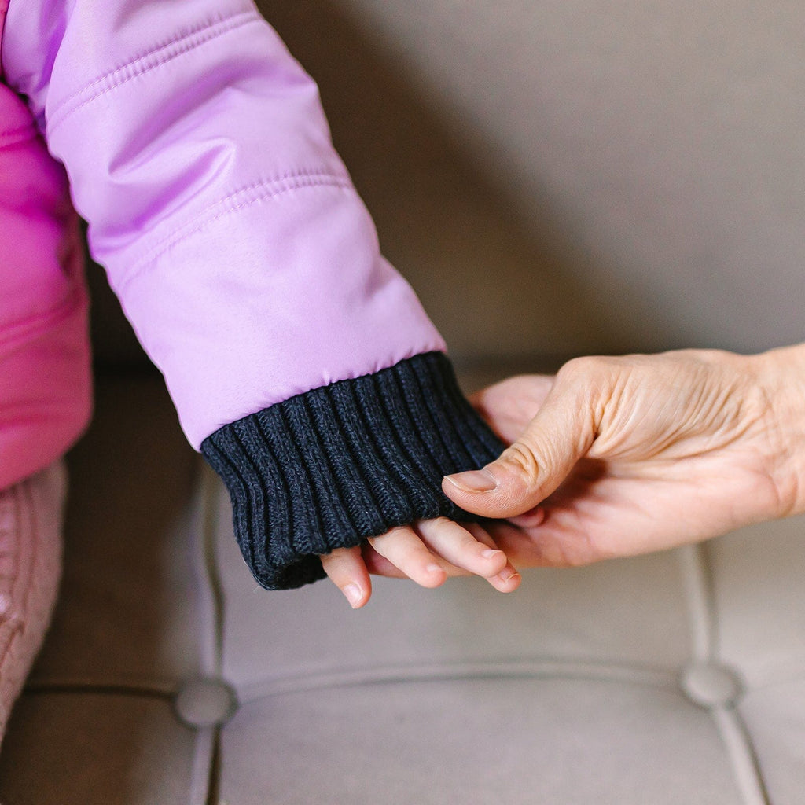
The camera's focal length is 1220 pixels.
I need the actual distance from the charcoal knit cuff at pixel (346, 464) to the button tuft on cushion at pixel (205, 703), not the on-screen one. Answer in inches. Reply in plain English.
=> The straight-line distance between the charcoal knit cuff at pixel (346, 464) and the button tuft on cushion at pixel (205, 703) is 4.7 inches.
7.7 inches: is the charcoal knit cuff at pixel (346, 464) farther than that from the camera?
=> Yes.
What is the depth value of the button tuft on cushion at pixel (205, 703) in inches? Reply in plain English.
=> The button tuft on cushion at pixel (205, 703) lies at roughly 19.0 inches from the camera.
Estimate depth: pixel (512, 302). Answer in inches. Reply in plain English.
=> The depth of pixel (512, 302) is 23.4 inches.
